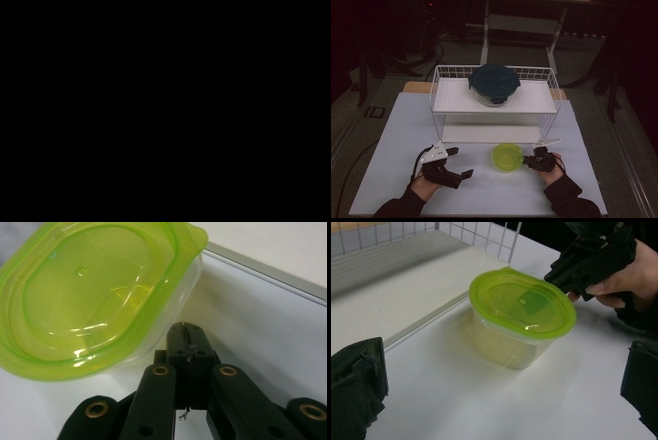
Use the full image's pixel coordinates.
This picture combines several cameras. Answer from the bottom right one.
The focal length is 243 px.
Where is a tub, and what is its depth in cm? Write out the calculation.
Position in the image: (521, 317)
Endpoints: (475, 345), (547, 283)
Size in pixels = sqrt((547 - 475)**2 + (345 - 283)**2) = 95 px
True size ~ 10.0 cm
Depth = focal length * true size / size in pixels = 243 * 10.0 / 95 = 25.6 cm
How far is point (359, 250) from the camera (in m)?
0.328
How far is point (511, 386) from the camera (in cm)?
23.1
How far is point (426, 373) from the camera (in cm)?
22.3
